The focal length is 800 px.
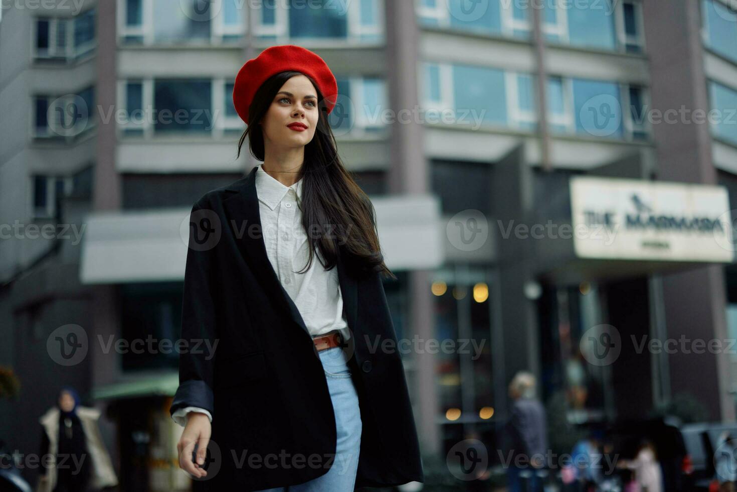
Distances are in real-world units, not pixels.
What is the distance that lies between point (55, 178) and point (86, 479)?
30.6ft

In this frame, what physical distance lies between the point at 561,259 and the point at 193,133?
327 inches

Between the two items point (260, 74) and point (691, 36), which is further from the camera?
point (691, 36)

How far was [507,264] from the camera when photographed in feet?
60.4

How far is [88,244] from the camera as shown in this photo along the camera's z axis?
15891 mm

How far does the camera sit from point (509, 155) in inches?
726

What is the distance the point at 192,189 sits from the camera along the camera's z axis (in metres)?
17.5

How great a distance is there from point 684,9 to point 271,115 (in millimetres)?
20385

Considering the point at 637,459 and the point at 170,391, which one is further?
the point at 170,391

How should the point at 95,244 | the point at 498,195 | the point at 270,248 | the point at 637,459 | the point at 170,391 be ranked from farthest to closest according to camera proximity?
1. the point at 498,195
2. the point at 95,244
3. the point at 170,391
4. the point at 637,459
5. the point at 270,248

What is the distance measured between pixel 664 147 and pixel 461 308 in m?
6.91

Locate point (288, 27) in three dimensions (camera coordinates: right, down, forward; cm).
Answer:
(-179, -486, 1784)

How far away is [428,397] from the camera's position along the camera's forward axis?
54.6ft

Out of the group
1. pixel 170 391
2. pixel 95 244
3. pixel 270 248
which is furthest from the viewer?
pixel 95 244

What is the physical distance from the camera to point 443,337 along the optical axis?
18078 millimetres

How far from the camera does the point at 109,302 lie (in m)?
16.5

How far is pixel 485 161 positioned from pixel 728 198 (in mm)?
6006

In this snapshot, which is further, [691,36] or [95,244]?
[691,36]

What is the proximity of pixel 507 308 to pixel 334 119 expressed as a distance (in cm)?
583

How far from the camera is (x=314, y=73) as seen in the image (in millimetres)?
2193

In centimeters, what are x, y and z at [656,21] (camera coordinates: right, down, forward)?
(739, -576, 2059)

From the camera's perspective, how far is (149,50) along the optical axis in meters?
17.4

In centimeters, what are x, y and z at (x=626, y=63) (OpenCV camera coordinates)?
(659, -466, 2045)
